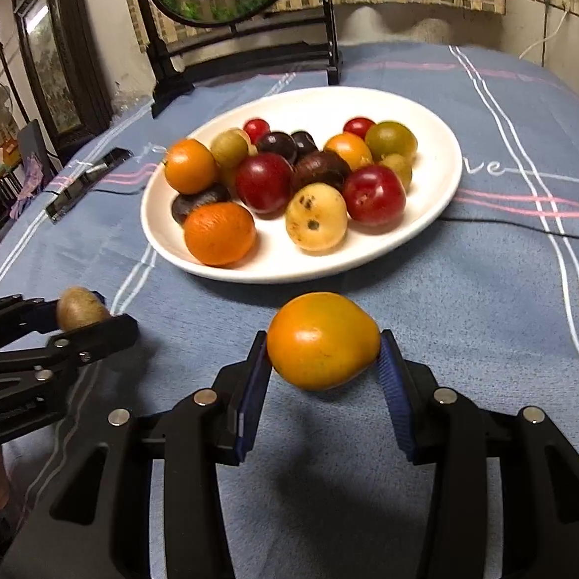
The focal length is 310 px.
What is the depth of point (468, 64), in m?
0.390
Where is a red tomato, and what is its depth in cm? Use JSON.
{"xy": [254, 128], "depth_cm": 27.2}
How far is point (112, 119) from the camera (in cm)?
106.8
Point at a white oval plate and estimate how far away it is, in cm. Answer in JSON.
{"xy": [321, 110], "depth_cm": 30.1}
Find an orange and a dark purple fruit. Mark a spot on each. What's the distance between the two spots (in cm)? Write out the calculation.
Orange: pixel (324, 339), depth ≈ 9.8 cm
Dark purple fruit: pixel (182, 205), depth ≈ 20.4 cm
Offset in the image plane ≈ 12.4 cm
Depth offset = 20.4 − 9.8 = 10.6 cm
Distance = √(offset in the image plane² + depth offset²) = √(12.4² + 10.6²) = 16.3 cm
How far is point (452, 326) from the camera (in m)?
0.148
